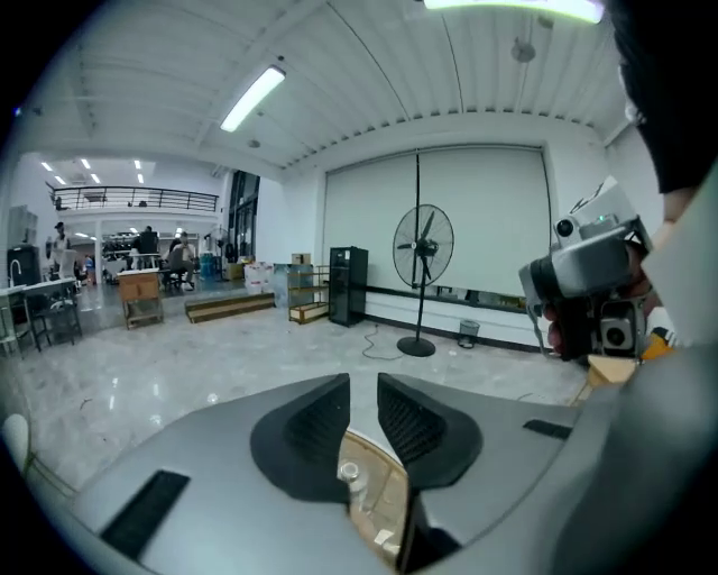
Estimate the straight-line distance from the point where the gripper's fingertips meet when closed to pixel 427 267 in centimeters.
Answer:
156.8

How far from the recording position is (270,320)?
2.312m

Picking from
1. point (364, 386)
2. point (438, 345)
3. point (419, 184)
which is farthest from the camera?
point (419, 184)

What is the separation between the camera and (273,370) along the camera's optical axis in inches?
48.29

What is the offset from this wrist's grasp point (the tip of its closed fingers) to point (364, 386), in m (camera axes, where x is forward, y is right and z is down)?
(1.031, 0.015, 0.661)

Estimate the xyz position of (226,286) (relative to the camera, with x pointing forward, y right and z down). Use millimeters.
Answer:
(3235, -3036, -55)

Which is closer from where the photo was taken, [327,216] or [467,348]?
[467,348]

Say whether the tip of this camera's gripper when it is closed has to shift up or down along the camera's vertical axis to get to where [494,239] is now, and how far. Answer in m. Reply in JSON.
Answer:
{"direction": "up", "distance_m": 0.676}

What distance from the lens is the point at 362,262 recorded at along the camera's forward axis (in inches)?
92.94

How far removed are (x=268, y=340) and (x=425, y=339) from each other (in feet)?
5.898

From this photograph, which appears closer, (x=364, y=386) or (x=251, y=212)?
(x=364, y=386)

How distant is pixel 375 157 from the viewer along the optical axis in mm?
2362

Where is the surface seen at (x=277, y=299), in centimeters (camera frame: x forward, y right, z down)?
(292.2, -152.5, 18.2)

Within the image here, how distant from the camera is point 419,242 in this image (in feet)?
5.113

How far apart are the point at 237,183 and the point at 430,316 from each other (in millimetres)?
8276

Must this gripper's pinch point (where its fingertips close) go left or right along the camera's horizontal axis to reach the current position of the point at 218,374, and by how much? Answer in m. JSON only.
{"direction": "left", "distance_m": 1.149}

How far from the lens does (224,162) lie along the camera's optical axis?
7.107 ft

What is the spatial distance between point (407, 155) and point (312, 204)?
187.6 centimetres

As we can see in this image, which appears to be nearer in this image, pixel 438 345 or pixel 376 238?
pixel 438 345

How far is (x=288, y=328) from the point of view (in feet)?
6.860

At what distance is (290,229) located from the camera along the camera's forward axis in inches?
131.38

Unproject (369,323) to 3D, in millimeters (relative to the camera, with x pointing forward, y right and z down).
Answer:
(2448, 128, 508)

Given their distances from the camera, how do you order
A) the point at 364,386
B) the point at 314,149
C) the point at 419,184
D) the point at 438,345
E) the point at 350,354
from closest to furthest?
the point at 364,386 < the point at 350,354 < the point at 438,345 < the point at 419,184 < the point at 314,149

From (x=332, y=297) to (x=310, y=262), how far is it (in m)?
1.117

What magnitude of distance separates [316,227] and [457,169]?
8.092ft

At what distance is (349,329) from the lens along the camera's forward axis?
2211 mm

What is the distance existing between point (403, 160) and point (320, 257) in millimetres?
2205
